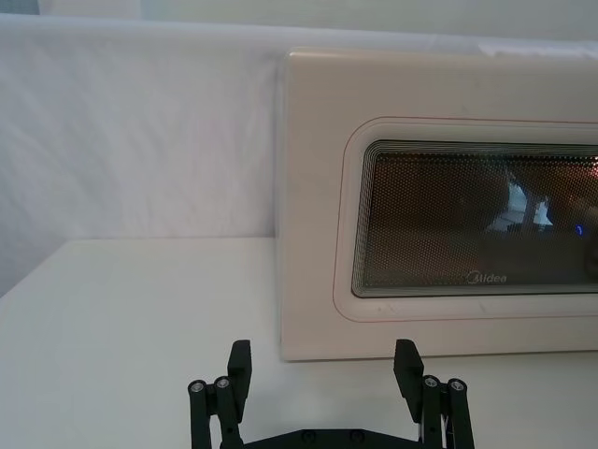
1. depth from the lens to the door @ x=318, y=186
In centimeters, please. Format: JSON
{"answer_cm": 25.2}
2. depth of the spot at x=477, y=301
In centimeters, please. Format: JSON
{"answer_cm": 30.7}
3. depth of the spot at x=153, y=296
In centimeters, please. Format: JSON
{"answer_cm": 42.5}
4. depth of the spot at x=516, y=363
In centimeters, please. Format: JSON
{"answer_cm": 32.9}
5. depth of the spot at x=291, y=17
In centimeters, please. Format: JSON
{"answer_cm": 56.0}
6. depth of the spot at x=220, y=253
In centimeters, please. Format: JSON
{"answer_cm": 52.8}
